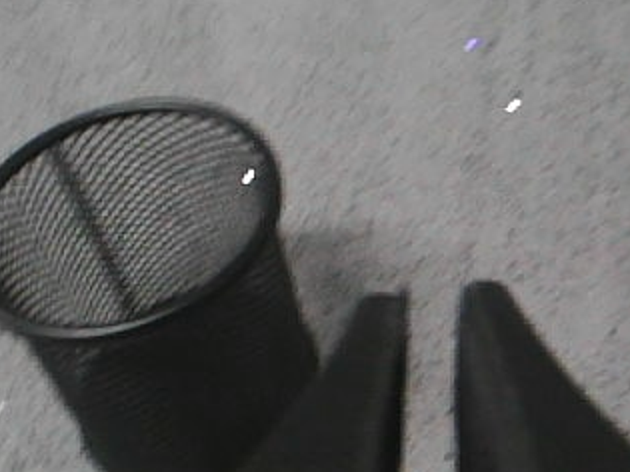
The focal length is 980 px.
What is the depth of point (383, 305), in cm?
10.7
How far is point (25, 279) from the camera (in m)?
0.299
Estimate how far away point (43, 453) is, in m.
0.326
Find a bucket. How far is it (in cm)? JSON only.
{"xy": [133, 275], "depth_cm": 34.8}
